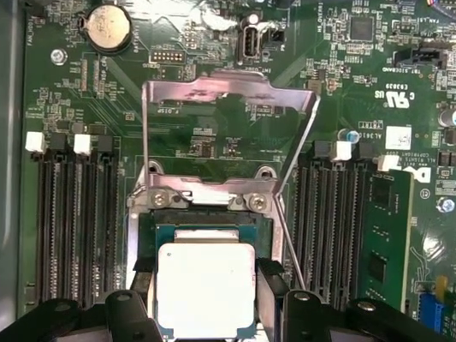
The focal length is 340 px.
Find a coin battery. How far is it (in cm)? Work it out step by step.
Pixel: (108, 26)
Endpoints: (94, 7), (123, 50)
Apparent size = sqrt((123 - 94)**2 + (50 - 7)**2) = 52 px
Physical size ~ 2.4 cm
Distance = focal length * physical size / apparent size = 340 * 2.4 / 52 = 15.7 cm
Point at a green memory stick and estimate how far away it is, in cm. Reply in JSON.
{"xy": [388, 230], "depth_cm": 14.7}
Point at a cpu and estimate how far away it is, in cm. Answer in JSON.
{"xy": [203, 290], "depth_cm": 14.2}
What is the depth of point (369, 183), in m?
0.161
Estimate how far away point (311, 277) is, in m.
0.168
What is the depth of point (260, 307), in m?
0.138
